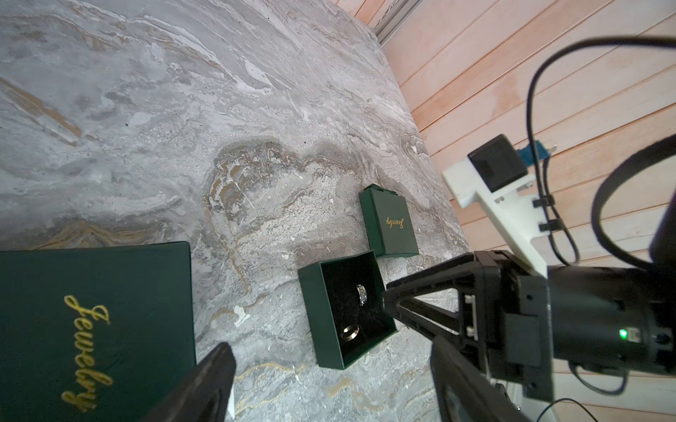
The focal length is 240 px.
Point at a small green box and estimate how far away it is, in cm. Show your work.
Position in the image: (390, 233)
Edges: (380, 186), (396, 256)
Apparent size = √((396 − 380)² + (256 − 186)²) = 72 px
Real size ≈ 9.1 cm
Depth = focal length × real size ÷ apparent size = 240 × 9.1 ÷ 72 = 30.3 cm
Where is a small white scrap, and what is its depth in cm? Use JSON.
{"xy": [243, 315], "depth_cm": 17.8}
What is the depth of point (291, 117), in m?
0.282
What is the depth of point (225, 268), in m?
0.181
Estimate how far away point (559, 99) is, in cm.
44.8
